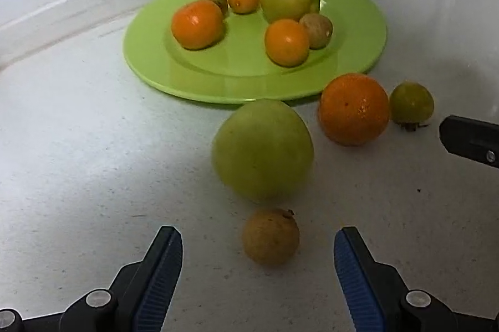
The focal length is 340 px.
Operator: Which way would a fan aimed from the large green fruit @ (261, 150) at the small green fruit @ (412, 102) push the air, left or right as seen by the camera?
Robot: right
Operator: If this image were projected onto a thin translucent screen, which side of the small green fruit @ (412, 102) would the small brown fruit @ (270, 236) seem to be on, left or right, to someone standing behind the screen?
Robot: right
